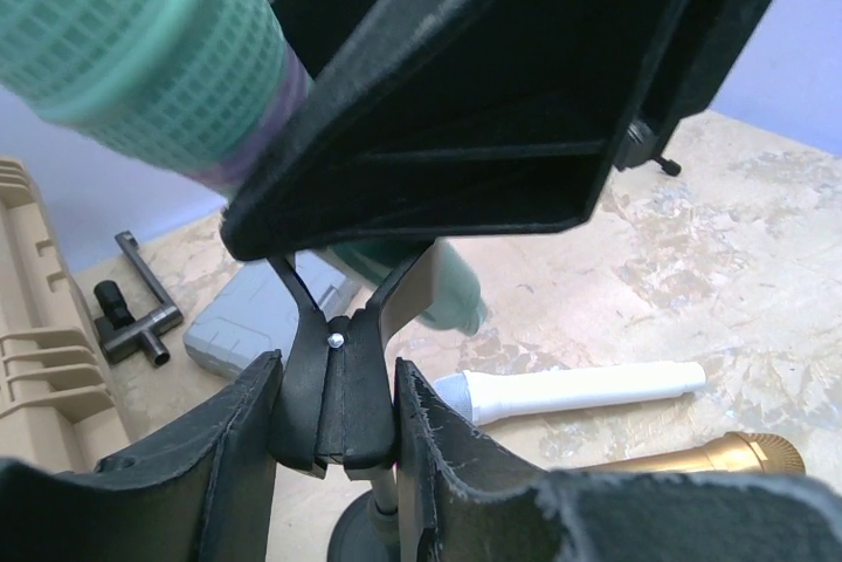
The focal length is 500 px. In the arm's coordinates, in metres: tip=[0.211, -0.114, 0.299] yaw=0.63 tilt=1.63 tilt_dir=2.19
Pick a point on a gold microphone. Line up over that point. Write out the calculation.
Gold microphone: at (739, 451)
Where the gripper would land: (339, 367)
Offset right in the image ≈ 0.248 m
Offset up in the image ≈ 0.082 m (as if seen from straight overhead; perspective puts the point's pixel below the landing spot)
Image right, in the arm's axes = (cos(yaw), sin(yaw)) = (cos(0.63), sin(0.63)) = (0.808, 0.589)
Image up, in the arm's axes = (-sin(yaw), cos(yaw)) = (-0.589, 0.808)
Move = offset right × image right + offset up × image up = 0.248 × (0.808, 0.589) + 0.082 × (-0.589, 0.808) = (0.152, 0.212) m
Target = tip + move = (0.211, -0.114) + (0.152, 0.212) = (0.363, 0.098) m
Length of the move = √(0.152² + 0.212²) = 0.261 m
Lined up to begin with (within 0.02 m)? 0.261 ≥ 0.02, so no
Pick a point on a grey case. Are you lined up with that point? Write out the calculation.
Grey case: at (243, 327)
Where the gripper would land: (339, 367)
Offset right in the image ≈ -0.142 m
Offset up in the image ≈ 0.232 m
Image right, in the arm's axes = (cos(yaw), sin(yaw)) = (cos(0.63), sin(0.63)) = (0.808, 0.589)
Image up, in the arm's axes = (-sin(yaw), cos(yaw)) = (-0.589, 0.808)
Move = offset right × image right + offset up × image up = -0.142 × (0.808, 0.589) + 0.232 × (-0.589, 0.808) = (-0.251, 0.104) m
Target = tip + move = (0.211, -0.114) + (-0.251, 0.104) = (-0.040, -0.010) m
Length of the move = √((-0.251)² + 0.104²) = 0.272 m
Lined up (within 0.02 m)? 0.272 ≥ 0.02, so no
